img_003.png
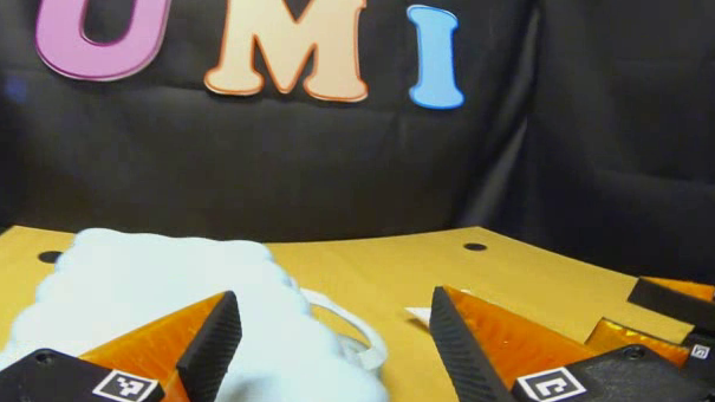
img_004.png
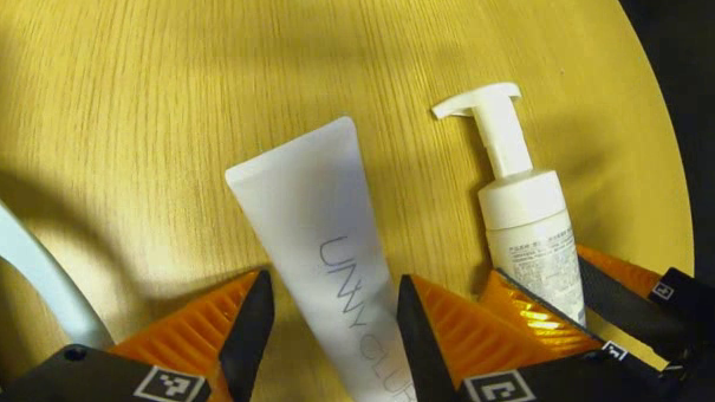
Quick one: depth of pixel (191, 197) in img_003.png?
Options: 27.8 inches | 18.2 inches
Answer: 27.8 inches
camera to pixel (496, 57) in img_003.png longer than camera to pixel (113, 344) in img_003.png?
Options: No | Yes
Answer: Yes
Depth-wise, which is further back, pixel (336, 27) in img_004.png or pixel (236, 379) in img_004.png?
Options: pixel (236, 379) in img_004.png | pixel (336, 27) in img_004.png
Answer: pixel (336, 27) in img_004.png
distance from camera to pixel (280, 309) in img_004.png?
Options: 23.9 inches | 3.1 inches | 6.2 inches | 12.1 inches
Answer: 6.2 inches
